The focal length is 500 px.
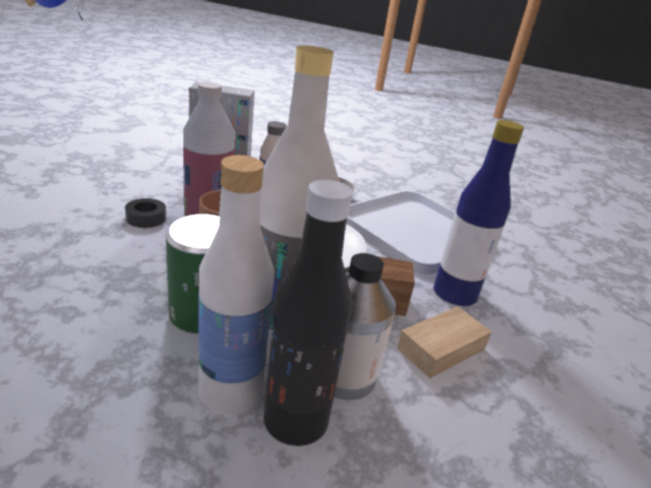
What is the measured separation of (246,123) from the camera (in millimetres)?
740

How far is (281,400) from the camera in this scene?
0.409 m

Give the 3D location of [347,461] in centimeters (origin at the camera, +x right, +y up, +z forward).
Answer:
(1.9, -18.5, 42.6)

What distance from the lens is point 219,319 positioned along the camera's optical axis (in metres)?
0.395

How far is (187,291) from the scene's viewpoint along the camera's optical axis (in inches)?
19.71

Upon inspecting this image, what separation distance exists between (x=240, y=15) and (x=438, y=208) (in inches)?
87.75

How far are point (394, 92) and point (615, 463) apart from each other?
1350mm

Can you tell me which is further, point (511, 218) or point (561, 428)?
point (511, 218)

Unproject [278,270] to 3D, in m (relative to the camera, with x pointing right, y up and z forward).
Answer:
(-0.043, -0.025, 0.459)

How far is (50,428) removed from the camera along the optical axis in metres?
0.415

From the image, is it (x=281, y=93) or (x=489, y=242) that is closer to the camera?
(x=489, y=242)

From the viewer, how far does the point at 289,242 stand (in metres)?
0.442

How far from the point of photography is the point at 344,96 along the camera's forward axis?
4.881 feet

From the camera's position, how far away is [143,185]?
32.12 inches

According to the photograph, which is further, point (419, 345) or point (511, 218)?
point (511, 218)

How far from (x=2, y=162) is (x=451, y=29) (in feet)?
7.551

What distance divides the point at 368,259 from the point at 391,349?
0.154 metres
